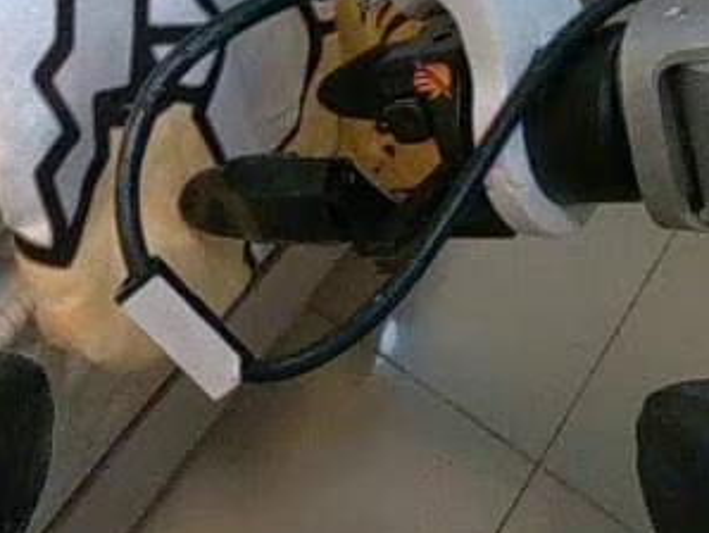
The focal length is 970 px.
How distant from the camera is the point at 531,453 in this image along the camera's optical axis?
0.829 m

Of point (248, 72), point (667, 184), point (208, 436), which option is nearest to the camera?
point (667, 184)

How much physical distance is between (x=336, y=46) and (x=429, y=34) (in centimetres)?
10.6

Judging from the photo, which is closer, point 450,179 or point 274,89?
point 450,179

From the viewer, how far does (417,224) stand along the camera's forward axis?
0.283m

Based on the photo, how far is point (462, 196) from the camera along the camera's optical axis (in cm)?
25.2

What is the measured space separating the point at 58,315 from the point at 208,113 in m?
0.085

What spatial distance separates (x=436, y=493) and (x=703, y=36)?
615mm

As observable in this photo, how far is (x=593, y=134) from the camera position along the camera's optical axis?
0.255 meters

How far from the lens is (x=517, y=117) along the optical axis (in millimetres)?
255

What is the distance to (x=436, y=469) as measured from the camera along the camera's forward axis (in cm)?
80.8

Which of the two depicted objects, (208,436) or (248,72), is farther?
(208,436)

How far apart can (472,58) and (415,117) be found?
3.4 centimetres

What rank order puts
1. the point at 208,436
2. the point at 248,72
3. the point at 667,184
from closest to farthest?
1. the point at 667,184
2. the point at 248,72
3. the point at 208,436

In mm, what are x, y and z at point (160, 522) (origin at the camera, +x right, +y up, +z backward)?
(-153, -203, -747)

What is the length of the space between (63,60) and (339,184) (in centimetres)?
8.6

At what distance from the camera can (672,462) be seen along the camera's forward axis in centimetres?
9.9

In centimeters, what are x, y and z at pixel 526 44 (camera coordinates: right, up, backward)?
(4.4, 5.7, -25.7)

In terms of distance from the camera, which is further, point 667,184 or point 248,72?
point 248,72

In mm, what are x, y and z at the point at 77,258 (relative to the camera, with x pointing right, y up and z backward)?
(-89, 2, -304)

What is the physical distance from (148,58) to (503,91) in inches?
4.12

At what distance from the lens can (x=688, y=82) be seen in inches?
9.38

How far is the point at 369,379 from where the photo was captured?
824 mm
